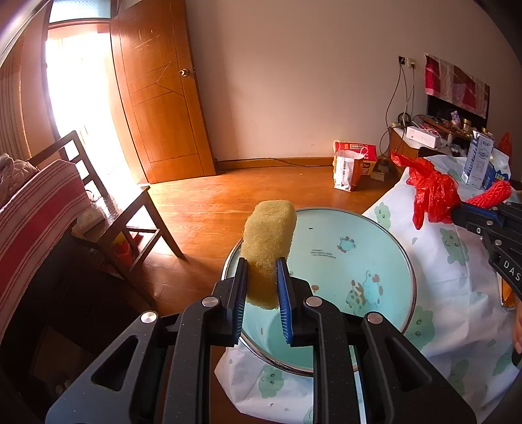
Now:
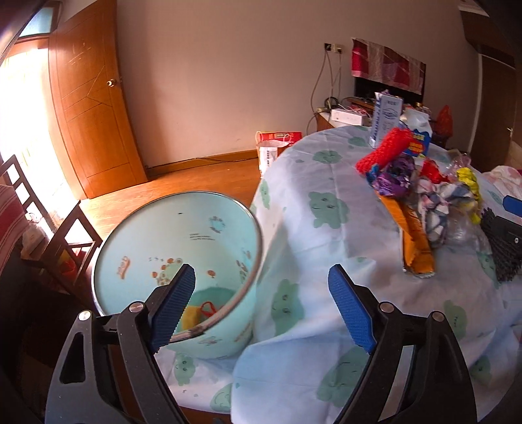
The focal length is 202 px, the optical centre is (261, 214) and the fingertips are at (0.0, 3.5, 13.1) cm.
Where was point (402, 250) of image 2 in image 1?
[501, 288]
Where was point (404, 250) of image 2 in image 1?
[502, 289]
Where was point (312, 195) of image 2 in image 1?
[442, 232]
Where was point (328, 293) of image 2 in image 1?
[456, 319]
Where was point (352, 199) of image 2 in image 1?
[466, 238]
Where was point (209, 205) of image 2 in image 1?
[345, 226]
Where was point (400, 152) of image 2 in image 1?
[502, 201]
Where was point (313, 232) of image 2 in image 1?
[446, 267]
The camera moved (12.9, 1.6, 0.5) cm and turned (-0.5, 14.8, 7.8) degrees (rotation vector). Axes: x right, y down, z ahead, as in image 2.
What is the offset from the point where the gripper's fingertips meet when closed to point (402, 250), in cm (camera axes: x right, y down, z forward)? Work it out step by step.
Same point in image 1: (501, 288)
Lens distortion: too large to triangulate
Depth ≈ 14.9 cm
Right of the camera ≈ 12.8 cm
Down from the camera ≈ 3.3 cm
From the fingertips = (right, down, depth) − fingertips = (12.8, 3.3, 14.9) − (0.0, 3.5, 13.1) = (12.8, -0.2, 1.8) cm
Would the fingertips close on that exact spot? no
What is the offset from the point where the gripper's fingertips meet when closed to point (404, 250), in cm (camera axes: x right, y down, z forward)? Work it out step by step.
Same point in image 1: (502, 289)
Lens distortion: too large to triangulate
Depth ≈ 14.3 cm
Right of the camera ≈ 12.7 cm
Down from the camera ≈ 3.2 cm
From the fingertips = (right, down, depth) − fingertips = (12.7, 3.2, 14.3) − (0.0, 3.5, 13.1) = (12.7, -0.3, 1.2) cm
Would the fingertips close on that exact spot? no
